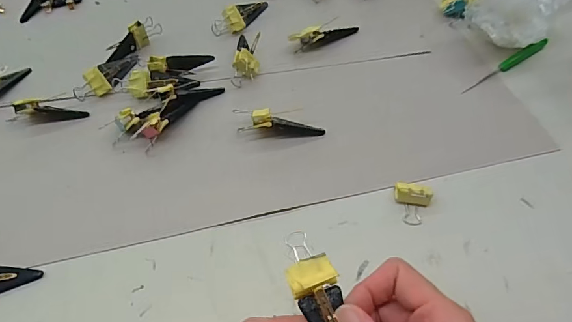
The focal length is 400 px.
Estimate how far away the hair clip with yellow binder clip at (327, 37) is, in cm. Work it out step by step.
Endpoints: (295, 51), (359, 28)
Real size: about 7.5 cm
Size in the image = sqrt((359 - 295)^2 + (51 - 28)^2) = 68 px
Depth = focal length * real size / size in the image = 400 * 7.5 / 68 = 44.1 cm
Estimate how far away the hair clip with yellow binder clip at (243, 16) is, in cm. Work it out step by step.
Endpoints: (213, 33), (267, 3)
Real size: about 7.3 cm
Size in the image = sqrt((267 - 213)^2 + (33 - 3)^2) = 62 px
Depth = focal length * real size / size in the image = 400 * 7.3 / 62 = 47.1 cm
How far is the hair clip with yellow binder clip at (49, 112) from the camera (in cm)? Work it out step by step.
Endpoints: (13, 110), (89, 113)
Real size: about 7.7 cm
Size in the image = sqrt((89 - 13)^2 + (113 - 110)^2) = 76 px
Depth = focal length * real size / size in the image = 400 * 7.7 / 76 = 40.5 cm
